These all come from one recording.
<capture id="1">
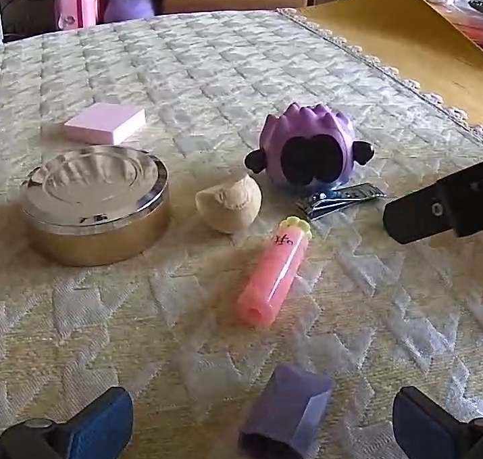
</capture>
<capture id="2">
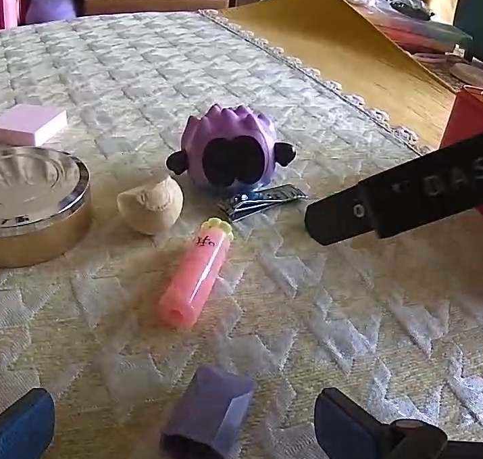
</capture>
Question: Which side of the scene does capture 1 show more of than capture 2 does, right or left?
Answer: left

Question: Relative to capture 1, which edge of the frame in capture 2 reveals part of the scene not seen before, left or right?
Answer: right

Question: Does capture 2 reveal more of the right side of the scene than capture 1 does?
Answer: yes

